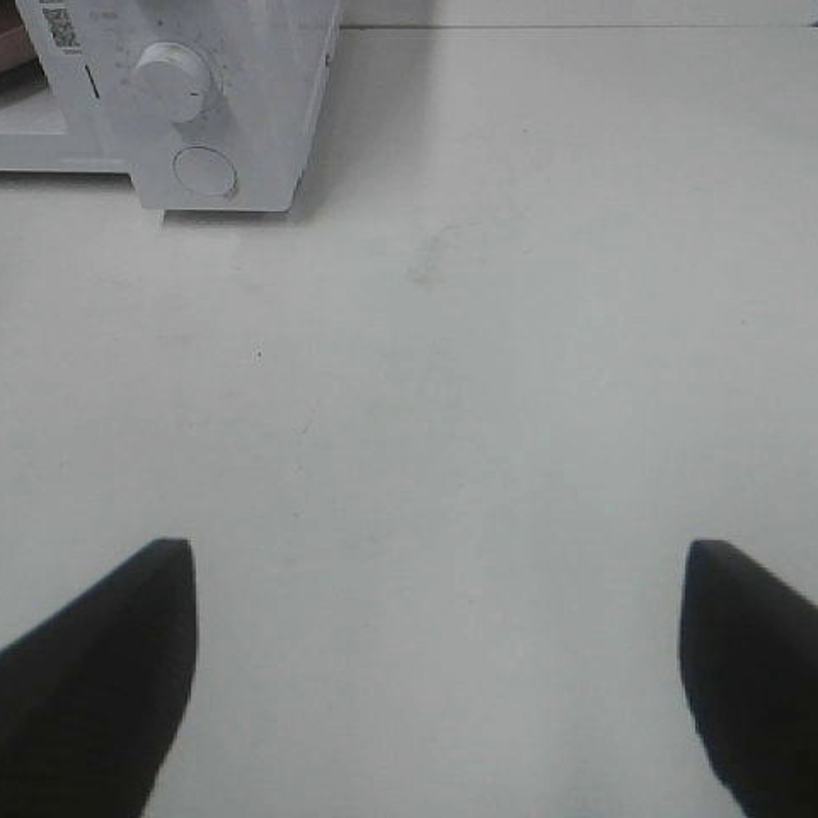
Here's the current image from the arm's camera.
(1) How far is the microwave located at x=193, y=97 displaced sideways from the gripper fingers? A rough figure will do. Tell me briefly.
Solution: 12 centimetres to the left, roughly.
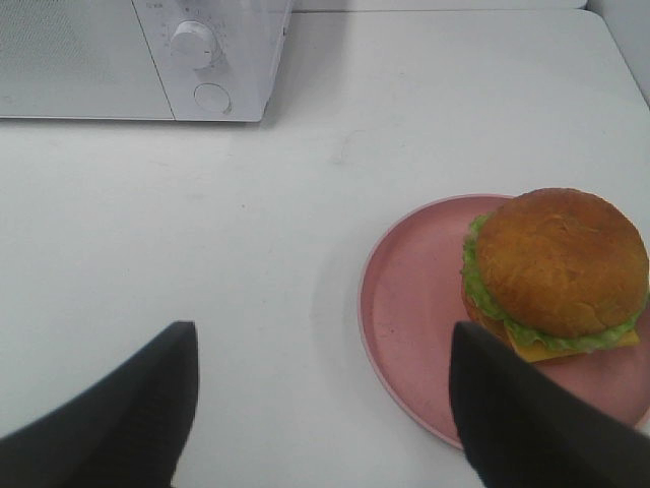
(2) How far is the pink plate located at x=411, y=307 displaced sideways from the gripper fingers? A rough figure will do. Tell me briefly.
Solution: 7 centimetres to the right, roughly.
